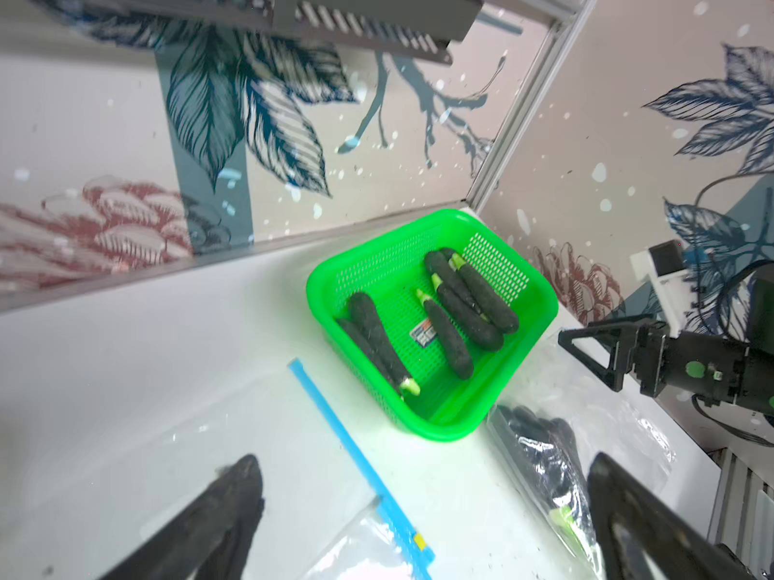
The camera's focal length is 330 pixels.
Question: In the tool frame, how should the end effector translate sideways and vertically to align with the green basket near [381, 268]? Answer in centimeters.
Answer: Left: 6.5 centimeters, down: 12.7 centimeters

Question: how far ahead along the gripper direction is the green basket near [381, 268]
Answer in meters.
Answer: Roughly 0.412 meters

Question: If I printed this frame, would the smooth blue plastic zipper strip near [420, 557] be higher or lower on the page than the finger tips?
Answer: Lower

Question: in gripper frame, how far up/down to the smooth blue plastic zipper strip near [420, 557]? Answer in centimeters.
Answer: Down: 31.1 centimeters

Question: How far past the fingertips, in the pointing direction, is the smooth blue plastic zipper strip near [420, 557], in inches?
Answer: Roughly 4.9 inches

